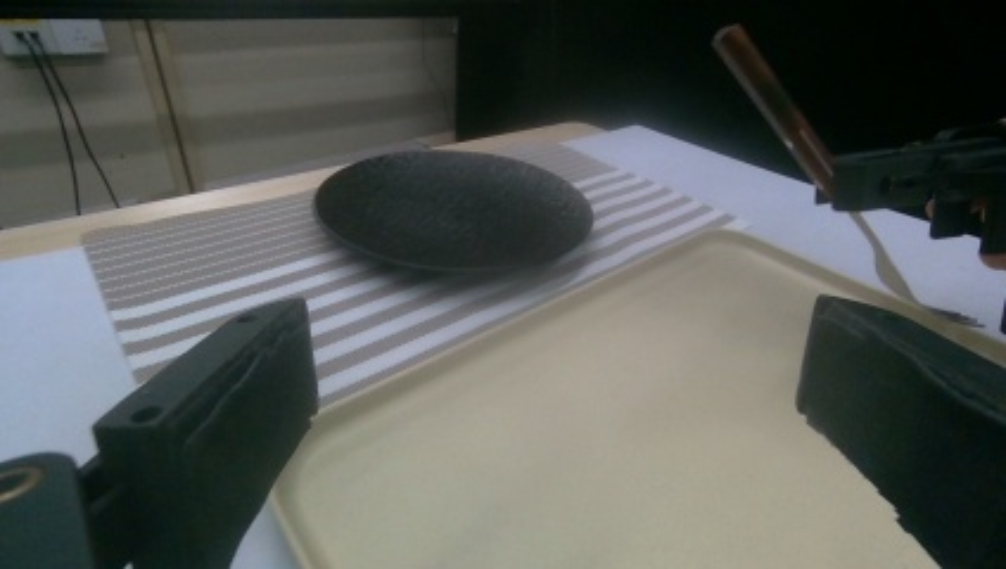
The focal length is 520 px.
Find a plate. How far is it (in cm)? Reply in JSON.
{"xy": [454, 214], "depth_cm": 40.1}
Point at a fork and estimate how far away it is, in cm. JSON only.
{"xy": [777, 100], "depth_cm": 23.0}
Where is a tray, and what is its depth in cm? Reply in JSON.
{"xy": [618, 392], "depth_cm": 26.3}
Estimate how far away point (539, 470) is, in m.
0.220
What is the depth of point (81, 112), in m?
1.123
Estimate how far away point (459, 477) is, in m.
0.213
